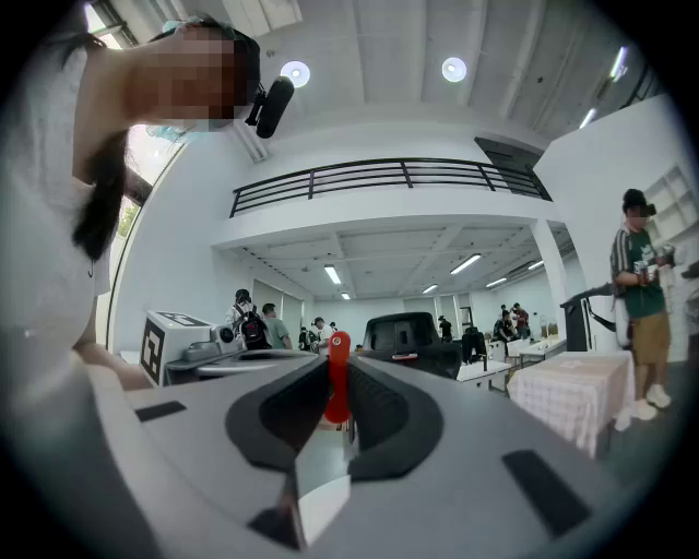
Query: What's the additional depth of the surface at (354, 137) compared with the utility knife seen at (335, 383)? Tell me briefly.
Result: Approximately 247 cm.
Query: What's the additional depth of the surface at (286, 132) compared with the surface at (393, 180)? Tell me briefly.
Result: Approximately 53 cm.
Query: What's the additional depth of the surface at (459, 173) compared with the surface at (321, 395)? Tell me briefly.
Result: Approximately 204 cm.
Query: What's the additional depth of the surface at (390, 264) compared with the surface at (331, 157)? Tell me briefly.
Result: Approximately 120 cm.
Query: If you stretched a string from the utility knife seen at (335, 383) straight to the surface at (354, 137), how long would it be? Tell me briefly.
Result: ~373 cm
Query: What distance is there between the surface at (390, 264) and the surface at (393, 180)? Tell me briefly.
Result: Roughly 190 cm in a straight line.
